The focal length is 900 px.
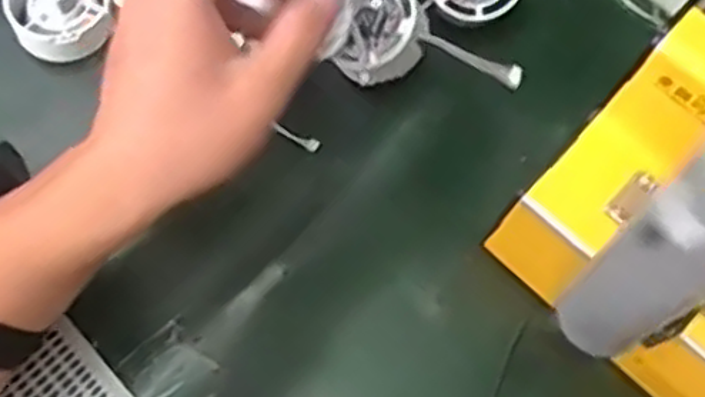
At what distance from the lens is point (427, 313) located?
1.424ft

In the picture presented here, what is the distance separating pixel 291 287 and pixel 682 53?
0.689 feet

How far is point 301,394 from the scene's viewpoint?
0.423 m

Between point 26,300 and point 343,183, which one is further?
point 343,183

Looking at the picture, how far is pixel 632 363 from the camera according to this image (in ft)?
1.391

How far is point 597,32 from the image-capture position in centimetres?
51.2

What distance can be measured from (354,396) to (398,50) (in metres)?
0.172

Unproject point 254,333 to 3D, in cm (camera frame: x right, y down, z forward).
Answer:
(-4.7, 6.5, 43.5)

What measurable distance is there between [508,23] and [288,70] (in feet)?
0.687

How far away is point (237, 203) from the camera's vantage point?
1.467 ft

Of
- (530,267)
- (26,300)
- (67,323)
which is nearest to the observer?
(26,300)

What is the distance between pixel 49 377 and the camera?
40.6 centimetres

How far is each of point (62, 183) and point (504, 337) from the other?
0.729 feet

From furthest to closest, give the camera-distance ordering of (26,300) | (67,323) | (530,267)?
(530,267) → (67,323) → (26,300)

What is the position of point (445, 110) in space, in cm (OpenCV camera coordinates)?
(5.0, -4.8, 48.9)

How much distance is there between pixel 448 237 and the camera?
46.6 cm

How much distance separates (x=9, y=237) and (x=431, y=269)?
20.5 cm

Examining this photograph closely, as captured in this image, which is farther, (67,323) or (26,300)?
(67,323)

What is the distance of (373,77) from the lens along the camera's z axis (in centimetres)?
46.5

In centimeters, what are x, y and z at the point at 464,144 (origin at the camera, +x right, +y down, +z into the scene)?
(6.0, -2.9, 48.3)

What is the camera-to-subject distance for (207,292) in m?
0.438

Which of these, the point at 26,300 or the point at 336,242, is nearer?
the point at 26,300

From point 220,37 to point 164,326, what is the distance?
15.5 centimetres
